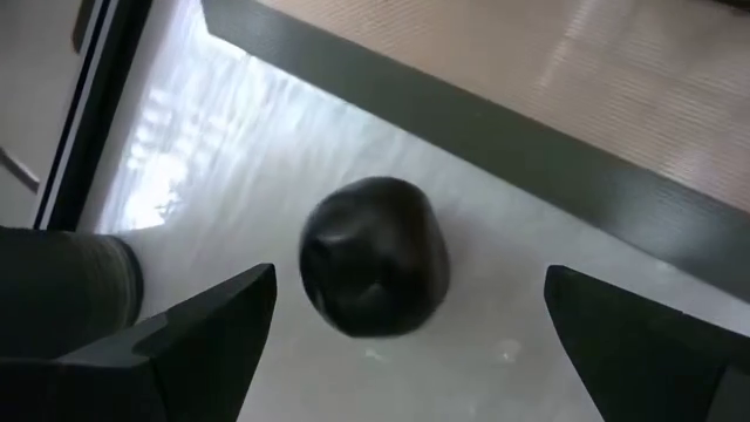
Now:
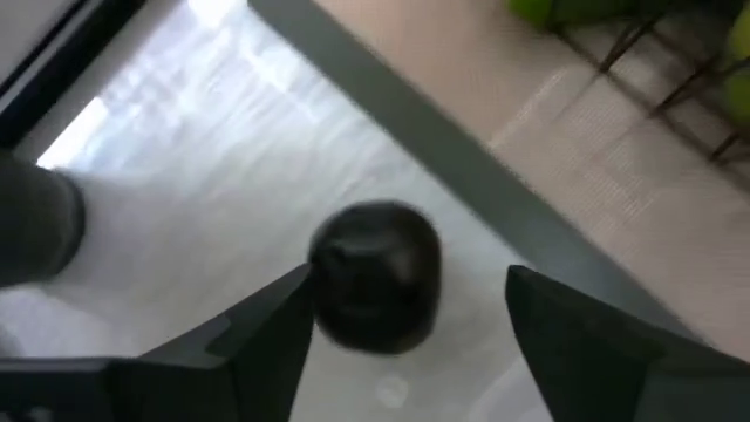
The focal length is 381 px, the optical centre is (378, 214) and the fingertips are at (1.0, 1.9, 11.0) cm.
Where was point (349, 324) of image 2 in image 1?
[350, 314]
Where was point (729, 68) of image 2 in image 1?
out of view
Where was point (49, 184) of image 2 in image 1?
[101, 248]
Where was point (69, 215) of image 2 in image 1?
[126, 269]
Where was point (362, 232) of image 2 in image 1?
[340, 219]
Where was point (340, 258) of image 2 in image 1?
[320, 251]
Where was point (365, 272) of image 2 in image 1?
[349, 260]
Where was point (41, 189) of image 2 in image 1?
[94, 254]
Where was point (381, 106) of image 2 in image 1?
[351, 86]
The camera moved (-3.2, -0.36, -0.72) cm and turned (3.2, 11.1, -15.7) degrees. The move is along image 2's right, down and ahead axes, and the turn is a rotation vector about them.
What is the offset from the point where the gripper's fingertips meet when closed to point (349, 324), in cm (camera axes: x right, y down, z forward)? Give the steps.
Same point in image 1: (350, 314)
Lens distortion: small
Without the rotation = (350, 314) rotated by (-3.2, -11.1, 15.7) degrees = (243, 319)
Parallax in x = 243 - 349 = -106 px
Pixels from centre = 243 - 378 = -135 px
Depth = (focal length * move right - pixels from centre * move ahead) / parallax = (381 * (-3.2) - (-135) * (-0.72)) / (-106) = (-1219.2 - 97.2) / (-106) = -1316.4 / (-106) = 12.4 cm
Right of the camera = (x - centre x) * depth / focal length = (349 - 378) * 12.4 / 381 = -0.9 cm
Down from the camera = (y - centre y) * depth / focal length = (324 - 214) * 12.4 / 381 = 3.6 cm
From the fingertips = (right, down, depth) - fingertips = (-0.9, 3.6, 12.4) - (1.0, 1.9, 11.0) = (-1.9, 1.7, 1.4) cm
Would closing now pinch that exact spot? no
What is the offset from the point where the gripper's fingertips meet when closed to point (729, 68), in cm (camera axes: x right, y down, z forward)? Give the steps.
Same point in image 1: out of view, so can't triangulate
Depth ≈ 15.2 cm
Right of the camera ≈ 14.2 cm
Down from the camera ≈ -5.9 cm
From the fingertips = (right, down, depth) - fingertips = (14.2, -5.9, 15.2) - (1.0, 1.9, 11.0) = (13.2, -7.8, 4.2) cm
Would closing now pinch that exact spot? no
